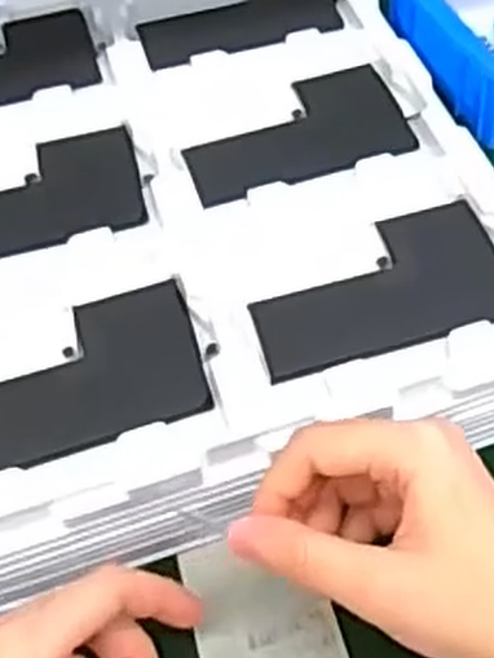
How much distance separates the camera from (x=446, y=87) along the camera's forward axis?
52.4 centimetres

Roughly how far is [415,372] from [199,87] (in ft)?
0.619

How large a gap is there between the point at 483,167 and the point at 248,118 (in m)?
0.115

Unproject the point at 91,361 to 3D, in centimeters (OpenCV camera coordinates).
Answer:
(-6.0, 1.1, 39.8)

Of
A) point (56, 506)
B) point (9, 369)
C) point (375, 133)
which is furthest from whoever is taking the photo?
point (375, 133)

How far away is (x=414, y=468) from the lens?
1.067 ft

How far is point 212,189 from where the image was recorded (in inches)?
17.41

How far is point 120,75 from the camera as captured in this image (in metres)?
0.489

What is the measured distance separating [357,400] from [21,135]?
0.211m

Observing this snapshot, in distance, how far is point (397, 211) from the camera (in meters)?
0.434

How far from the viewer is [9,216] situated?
1.462 feet

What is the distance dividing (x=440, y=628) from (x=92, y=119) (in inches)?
11.04

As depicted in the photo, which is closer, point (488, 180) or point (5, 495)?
point (5, 495)

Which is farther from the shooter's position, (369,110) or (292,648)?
(369,110)

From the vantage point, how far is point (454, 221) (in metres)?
0.429

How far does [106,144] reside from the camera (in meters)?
0.466

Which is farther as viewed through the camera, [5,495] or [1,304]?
[1,304]

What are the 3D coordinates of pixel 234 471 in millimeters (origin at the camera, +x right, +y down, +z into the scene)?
(-4, 49, 371)

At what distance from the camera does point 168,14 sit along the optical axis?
20.62 inches

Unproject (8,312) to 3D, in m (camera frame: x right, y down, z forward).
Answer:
(-0.095, -0.008, 0.412)

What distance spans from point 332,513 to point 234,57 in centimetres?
24.2

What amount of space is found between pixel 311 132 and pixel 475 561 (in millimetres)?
223

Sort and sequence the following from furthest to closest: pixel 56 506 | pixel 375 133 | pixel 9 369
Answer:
pixel 375 133
pixel 9 369
pixel 56 506
